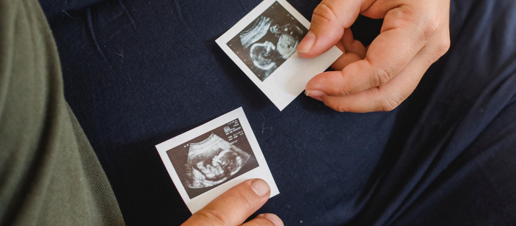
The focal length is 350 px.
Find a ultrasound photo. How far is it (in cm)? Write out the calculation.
Pixel: (213, 158)
Edges: (178, 174), (248, 142)
Span in pixels = √((248 − 178)² + (174 − 142)²) = 77 px
Actual span ≈ 5.0 cm
Distance from the camera = focal length × actual span ÷ span in pixels = 350 × 5.0 ÷ 77 = 22.7 cm
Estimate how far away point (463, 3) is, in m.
0.24
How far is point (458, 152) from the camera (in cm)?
22.4
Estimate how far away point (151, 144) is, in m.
0.22
